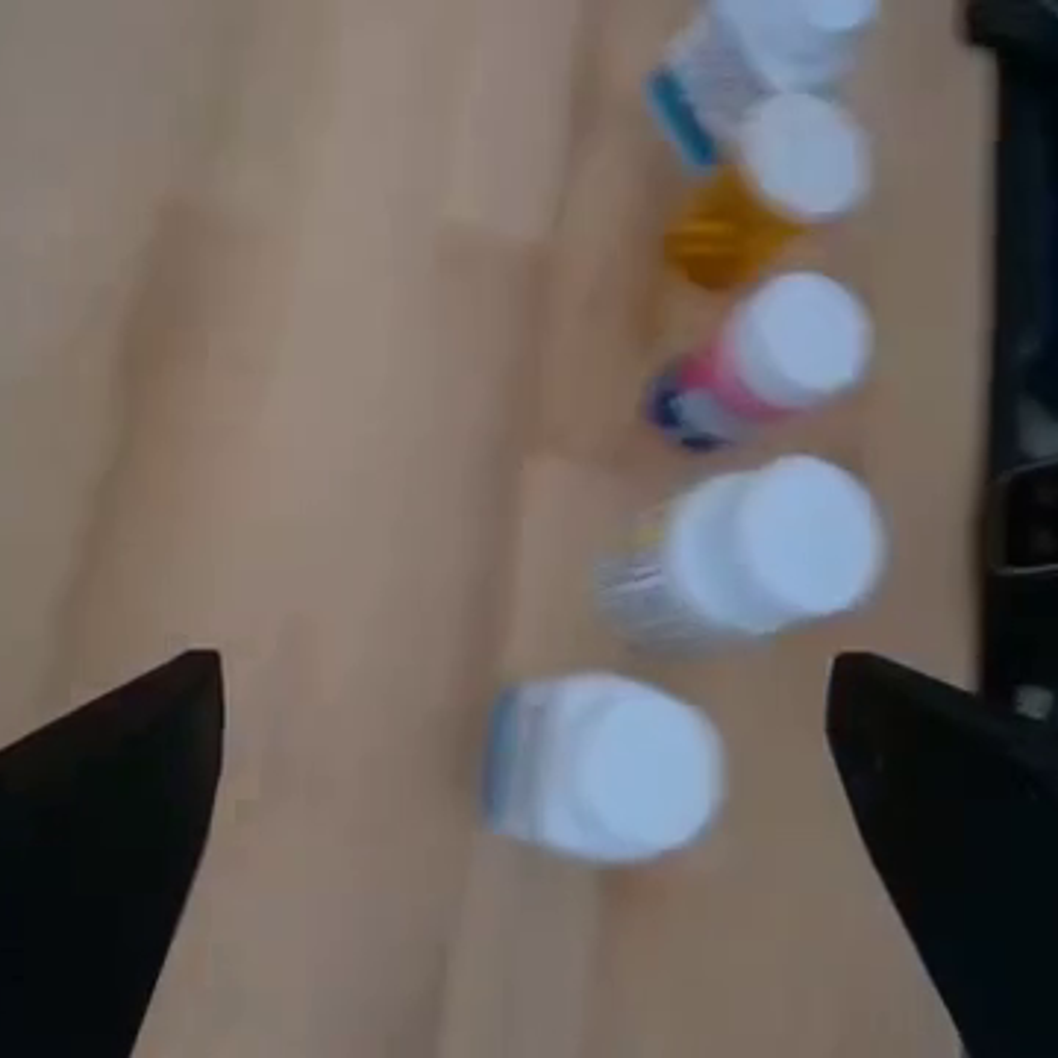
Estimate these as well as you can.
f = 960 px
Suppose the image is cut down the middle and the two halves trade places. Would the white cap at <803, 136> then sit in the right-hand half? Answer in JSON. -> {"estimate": "no"}
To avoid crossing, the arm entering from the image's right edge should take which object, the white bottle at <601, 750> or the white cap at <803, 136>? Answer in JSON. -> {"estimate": "the white cap"}
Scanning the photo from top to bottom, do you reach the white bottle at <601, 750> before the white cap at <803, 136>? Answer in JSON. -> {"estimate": "no"}
